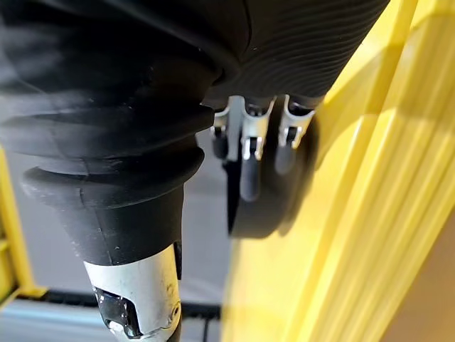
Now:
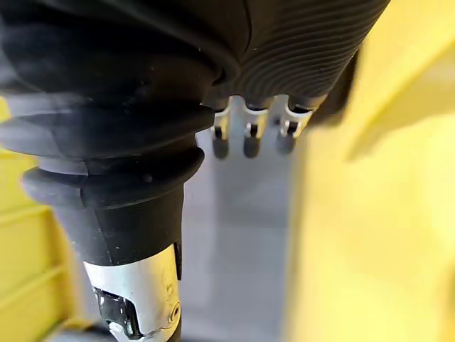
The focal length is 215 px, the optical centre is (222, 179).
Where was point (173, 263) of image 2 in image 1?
on the gripper
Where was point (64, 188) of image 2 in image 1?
on the gripper
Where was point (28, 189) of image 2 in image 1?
on the gripper
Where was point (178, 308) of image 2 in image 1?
on the gripper
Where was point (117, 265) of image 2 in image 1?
on the gripper
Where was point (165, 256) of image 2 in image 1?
on the gripper
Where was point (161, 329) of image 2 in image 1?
on the gripper
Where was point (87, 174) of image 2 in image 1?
on the gripper
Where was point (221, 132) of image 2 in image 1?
on the gripper
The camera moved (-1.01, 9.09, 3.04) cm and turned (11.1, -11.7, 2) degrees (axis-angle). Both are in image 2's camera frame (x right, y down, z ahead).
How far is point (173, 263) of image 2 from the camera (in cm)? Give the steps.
Same point in image 1: it moves with the camera, so can't triangulate
Depth ≈ 8.7 cm
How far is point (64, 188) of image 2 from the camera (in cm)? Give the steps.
Same point in image 1: it moves with the camera, so can't triangulate
Depth ≈ 5.6 cm
